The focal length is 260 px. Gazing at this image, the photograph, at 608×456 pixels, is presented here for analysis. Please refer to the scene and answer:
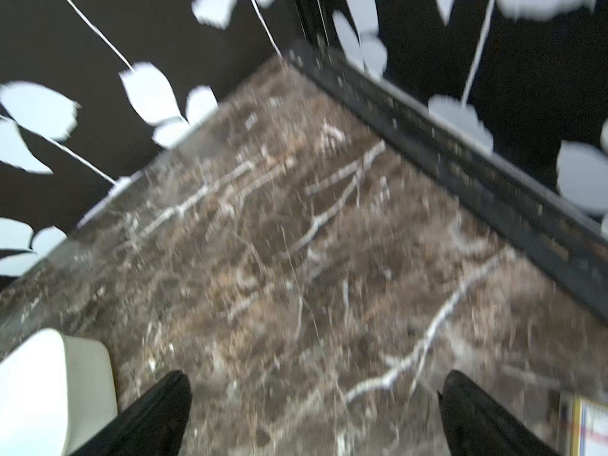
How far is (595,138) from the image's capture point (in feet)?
0.725

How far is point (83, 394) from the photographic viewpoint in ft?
0.927

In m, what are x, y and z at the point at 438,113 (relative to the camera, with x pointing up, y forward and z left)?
(0.147, 0.348, -0.185)

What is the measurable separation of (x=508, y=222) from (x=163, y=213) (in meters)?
0.464

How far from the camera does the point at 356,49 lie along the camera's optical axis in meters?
0.415

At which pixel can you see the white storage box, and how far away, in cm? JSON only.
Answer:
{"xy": [22, 395], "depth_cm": 35.0}

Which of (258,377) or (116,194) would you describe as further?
(116,194)

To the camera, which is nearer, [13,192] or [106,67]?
[106,67]

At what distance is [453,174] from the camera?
0.285 m

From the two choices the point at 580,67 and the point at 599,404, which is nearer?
the point at 599,404

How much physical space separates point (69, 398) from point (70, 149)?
351 mm

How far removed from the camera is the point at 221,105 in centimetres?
48.4

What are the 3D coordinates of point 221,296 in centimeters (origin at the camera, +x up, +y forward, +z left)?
(-8.0, 32.3, 10.3)

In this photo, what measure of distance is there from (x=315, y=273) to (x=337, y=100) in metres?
0.254

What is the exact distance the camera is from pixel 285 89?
44.1cm

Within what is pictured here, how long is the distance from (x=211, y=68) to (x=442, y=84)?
0.369 m

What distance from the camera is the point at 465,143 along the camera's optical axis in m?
0.311

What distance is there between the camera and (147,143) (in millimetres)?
477
